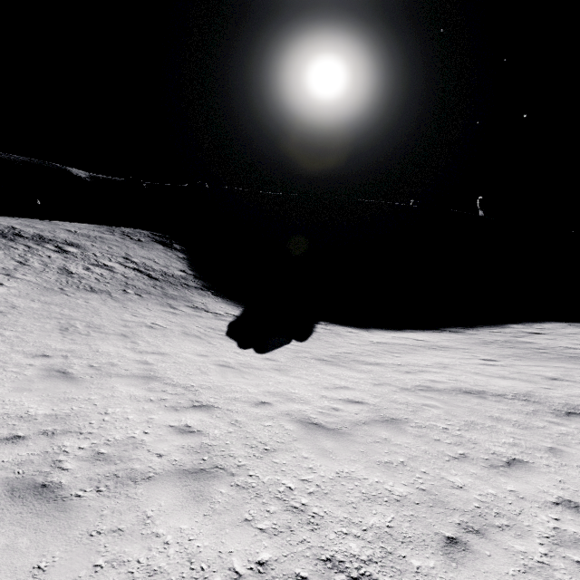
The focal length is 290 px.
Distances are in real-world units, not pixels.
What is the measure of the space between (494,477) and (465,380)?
243 inches

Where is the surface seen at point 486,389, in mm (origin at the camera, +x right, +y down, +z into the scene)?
(6200, 3136, 9164)

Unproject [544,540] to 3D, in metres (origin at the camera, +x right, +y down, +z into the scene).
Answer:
(2.95, 2.91, 3.37)

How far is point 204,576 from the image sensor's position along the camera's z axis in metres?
2.53

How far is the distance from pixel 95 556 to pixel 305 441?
10.4ft

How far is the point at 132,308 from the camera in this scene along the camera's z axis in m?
14.7

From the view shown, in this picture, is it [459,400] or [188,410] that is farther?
[459,400]

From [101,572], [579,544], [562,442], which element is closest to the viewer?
[101,572]

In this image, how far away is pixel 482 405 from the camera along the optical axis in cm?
784

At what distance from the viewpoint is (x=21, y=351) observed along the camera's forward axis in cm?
751

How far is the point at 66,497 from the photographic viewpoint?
319 centimetres

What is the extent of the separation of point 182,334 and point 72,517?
9.48 metres

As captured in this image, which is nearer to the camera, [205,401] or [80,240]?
[205,401]

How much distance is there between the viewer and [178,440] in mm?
4523

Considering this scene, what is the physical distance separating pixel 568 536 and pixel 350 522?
265cm

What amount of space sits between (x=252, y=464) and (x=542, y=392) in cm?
971

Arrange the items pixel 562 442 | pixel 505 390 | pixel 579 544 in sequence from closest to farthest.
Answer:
pixel 579 544
pixel 562 442
pixel 505 390

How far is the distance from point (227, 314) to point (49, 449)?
14373 mm

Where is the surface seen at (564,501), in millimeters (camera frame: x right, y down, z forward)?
(3866, 2984, 4090)

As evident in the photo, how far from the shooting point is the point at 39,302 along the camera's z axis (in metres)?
12.2

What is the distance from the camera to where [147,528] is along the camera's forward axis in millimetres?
2932

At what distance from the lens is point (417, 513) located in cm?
359

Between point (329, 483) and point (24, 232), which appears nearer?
point (329, 483)
